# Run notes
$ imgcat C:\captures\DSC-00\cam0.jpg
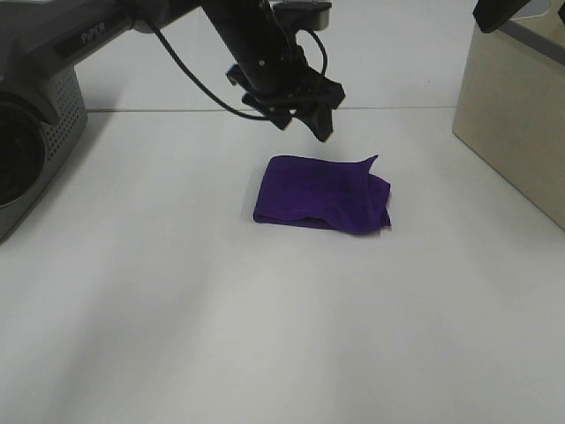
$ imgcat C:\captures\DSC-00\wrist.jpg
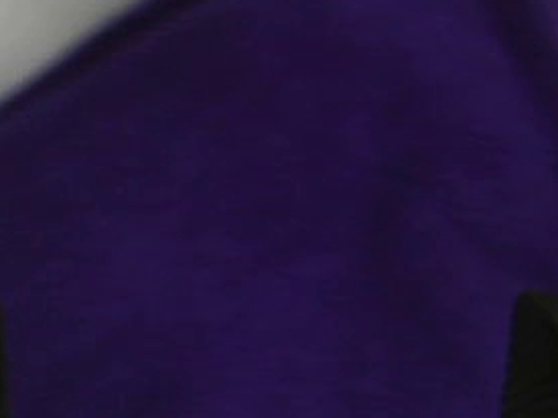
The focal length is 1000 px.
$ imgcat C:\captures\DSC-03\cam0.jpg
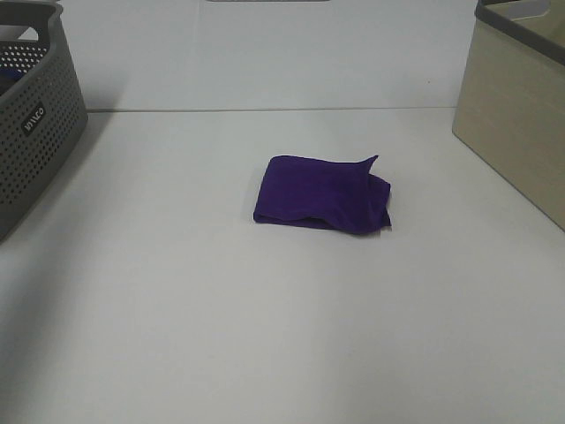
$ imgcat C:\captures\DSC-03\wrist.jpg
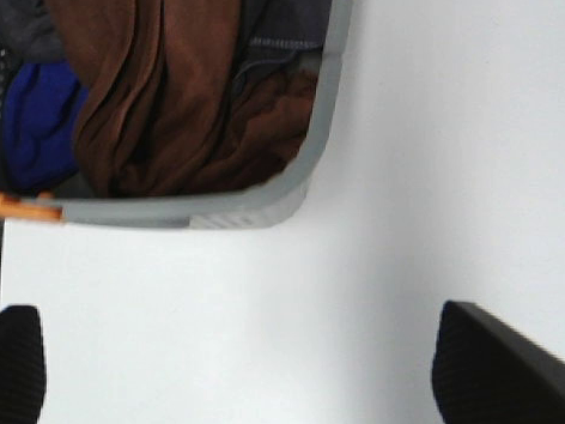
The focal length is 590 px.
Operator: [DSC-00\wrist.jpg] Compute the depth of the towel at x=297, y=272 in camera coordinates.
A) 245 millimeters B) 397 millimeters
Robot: A
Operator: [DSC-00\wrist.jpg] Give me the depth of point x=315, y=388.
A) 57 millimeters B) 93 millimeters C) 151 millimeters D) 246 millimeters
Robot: D
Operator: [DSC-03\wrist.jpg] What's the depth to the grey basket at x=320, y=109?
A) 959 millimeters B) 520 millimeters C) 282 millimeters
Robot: C
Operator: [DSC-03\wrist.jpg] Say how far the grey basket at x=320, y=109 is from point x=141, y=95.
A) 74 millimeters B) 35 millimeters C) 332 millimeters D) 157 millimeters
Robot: D
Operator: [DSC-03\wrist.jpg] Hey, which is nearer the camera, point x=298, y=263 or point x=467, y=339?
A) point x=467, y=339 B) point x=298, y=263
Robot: A
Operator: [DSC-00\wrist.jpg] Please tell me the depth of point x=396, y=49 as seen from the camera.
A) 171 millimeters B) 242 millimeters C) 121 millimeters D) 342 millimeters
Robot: B
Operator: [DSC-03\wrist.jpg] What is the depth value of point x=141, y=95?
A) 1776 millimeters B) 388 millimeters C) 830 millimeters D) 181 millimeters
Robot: B
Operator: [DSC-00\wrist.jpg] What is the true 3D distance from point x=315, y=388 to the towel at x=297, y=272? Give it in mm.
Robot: 28 millimeters
